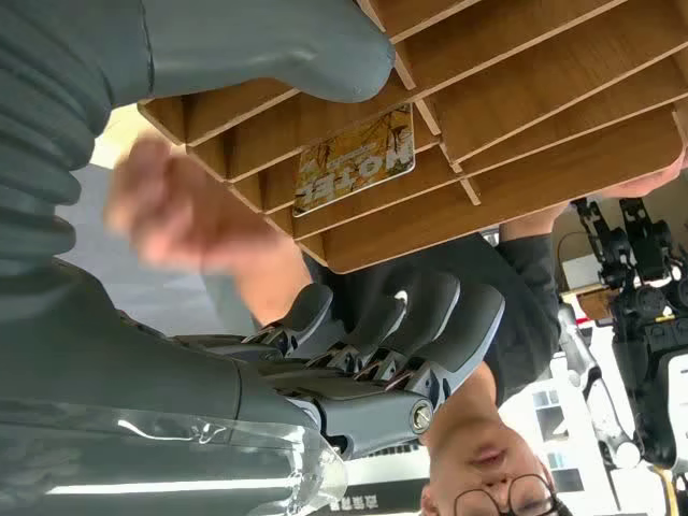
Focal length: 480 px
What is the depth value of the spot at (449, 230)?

about 0.259 meters

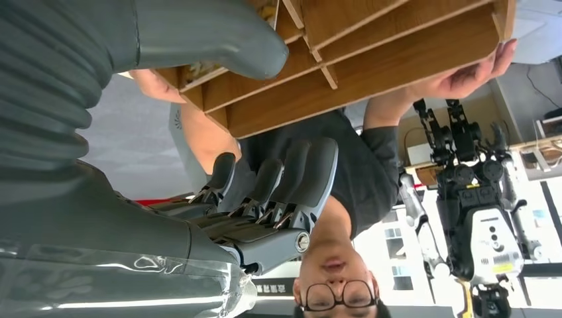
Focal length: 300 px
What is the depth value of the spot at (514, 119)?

about 1.933 meters

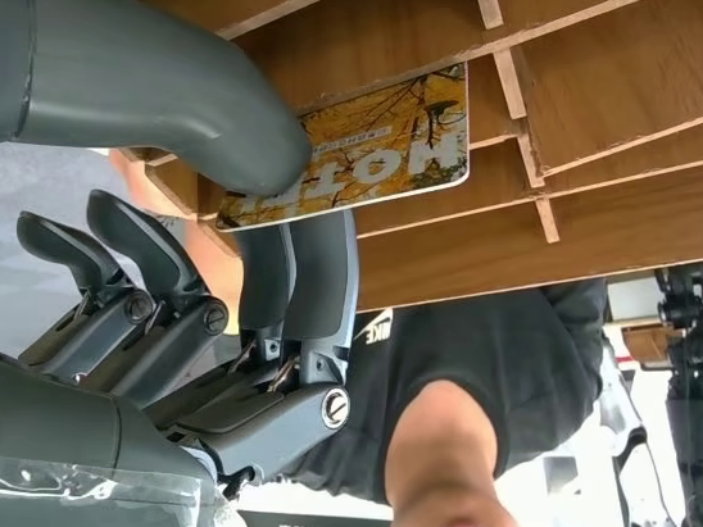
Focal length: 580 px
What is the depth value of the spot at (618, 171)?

about 0.155 meters

